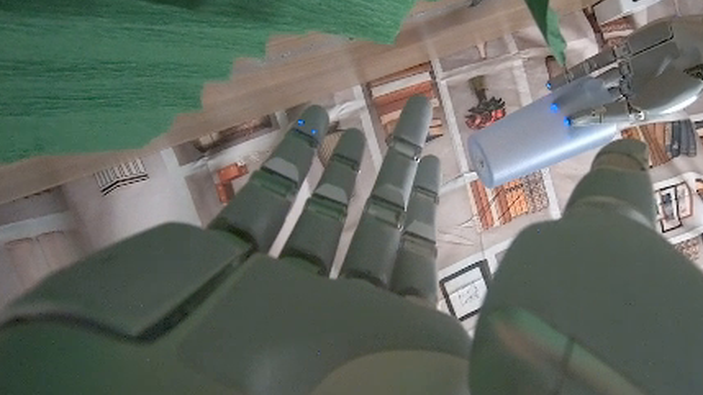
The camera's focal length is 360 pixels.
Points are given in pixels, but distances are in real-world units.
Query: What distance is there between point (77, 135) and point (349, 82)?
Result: 38.1 centimetres.
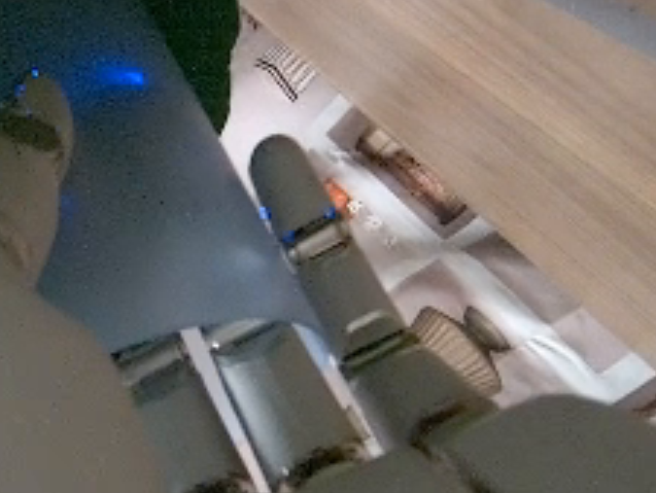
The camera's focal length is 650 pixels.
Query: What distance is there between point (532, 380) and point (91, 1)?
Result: 43.1 centimetres.
